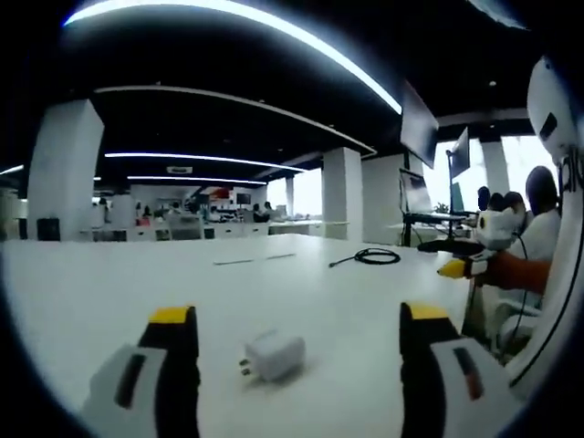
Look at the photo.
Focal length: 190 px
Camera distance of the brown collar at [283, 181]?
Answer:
I'd need a view that shows the brown collar, and this one doesn't.
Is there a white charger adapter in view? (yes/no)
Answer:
Yes.
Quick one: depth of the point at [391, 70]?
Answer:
Measured from the camera, the point at [391, 70] is 1.79 m away.
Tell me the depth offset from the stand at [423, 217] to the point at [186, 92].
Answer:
The front-to-back separation from the stand at [423, 217] back to the point at [186, 92] is 1.34 m.
